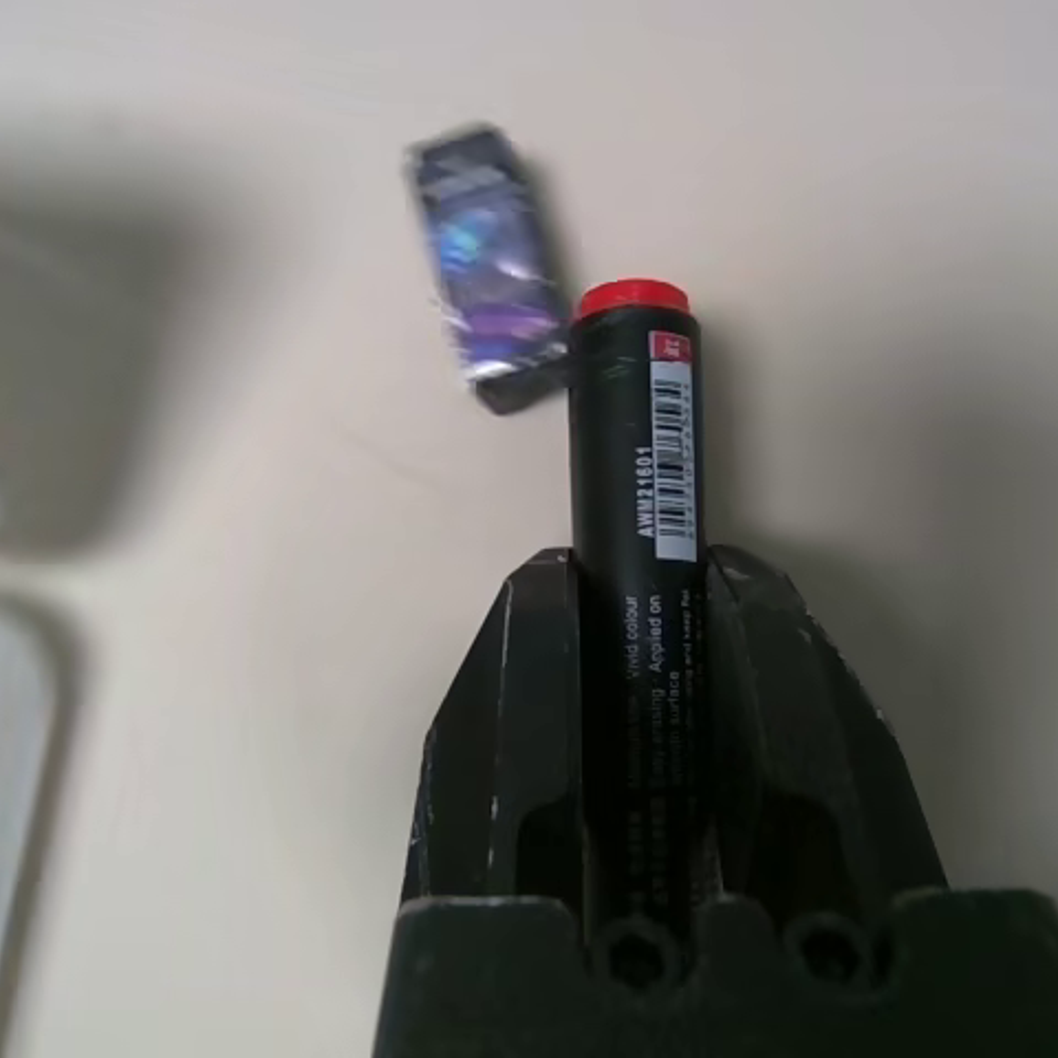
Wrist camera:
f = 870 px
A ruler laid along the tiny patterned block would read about 0.046 metres.
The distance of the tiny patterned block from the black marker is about 0.047 metres.
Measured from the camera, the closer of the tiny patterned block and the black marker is the black marker.
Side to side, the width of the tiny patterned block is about 0.019 metres.
